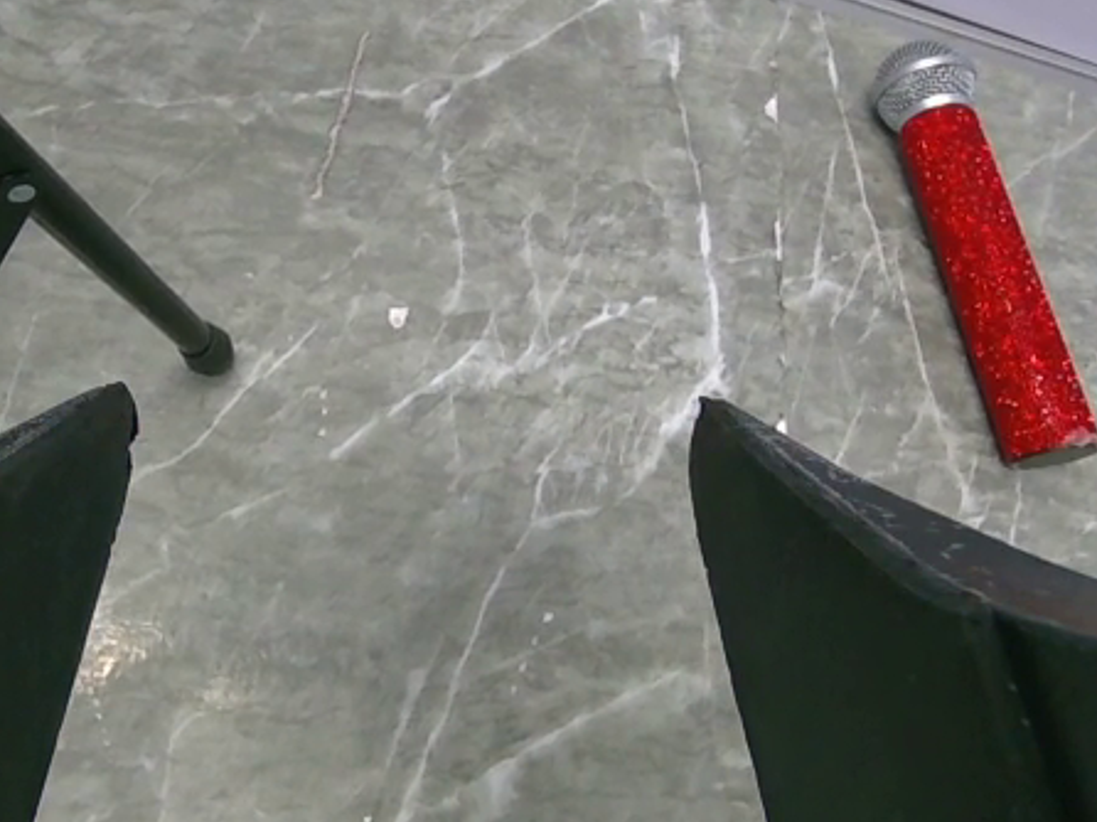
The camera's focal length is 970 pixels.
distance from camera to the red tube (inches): 16.9
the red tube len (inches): 7.4
